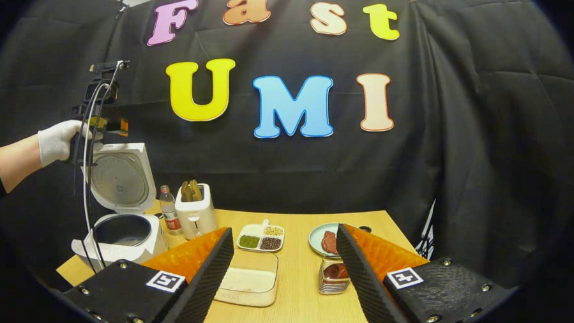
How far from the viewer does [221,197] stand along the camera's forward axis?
0.918 meters

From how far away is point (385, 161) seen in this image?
35.30 inches

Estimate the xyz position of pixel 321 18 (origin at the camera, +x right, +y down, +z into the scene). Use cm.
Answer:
(17.0, -75.8, 74.2)

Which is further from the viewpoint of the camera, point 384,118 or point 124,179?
point 384,118

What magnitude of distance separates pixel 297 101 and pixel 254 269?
28.76 inches

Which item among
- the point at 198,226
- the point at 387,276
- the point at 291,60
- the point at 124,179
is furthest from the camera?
the point at 291,60

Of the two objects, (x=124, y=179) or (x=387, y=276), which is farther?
(x=124, y=179)

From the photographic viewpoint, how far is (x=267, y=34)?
29.38 inches

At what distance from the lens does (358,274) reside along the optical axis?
0.307 feet

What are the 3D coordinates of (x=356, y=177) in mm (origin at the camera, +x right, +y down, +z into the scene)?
(323, 87, 919)

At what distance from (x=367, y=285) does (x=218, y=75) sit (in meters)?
0.910

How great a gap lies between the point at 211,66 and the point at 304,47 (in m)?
0.425

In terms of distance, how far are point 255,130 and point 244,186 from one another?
288mm

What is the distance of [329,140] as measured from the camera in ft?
2.885

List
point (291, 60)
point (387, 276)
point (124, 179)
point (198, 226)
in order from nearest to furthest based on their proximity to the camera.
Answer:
point (387, 276) < point (124, 179) < point (198, 226) < point (291, 60)

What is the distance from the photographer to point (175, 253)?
96mm

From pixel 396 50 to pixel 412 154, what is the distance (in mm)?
599

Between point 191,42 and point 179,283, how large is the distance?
3.340 ft

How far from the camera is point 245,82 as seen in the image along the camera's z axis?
2.615 ft

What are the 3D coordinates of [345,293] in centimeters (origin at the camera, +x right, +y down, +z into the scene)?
(14.8, 38.7, 40.8)

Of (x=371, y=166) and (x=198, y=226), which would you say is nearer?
(x=198, y=226)

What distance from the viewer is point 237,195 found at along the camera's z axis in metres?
0.921

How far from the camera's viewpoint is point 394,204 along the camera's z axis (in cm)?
91.9
